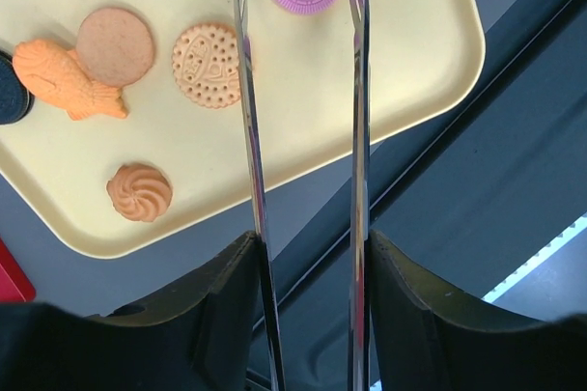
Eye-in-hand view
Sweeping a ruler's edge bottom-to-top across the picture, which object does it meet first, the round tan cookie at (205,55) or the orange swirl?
The orange swirl

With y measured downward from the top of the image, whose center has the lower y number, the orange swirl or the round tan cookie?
The round tan cookie

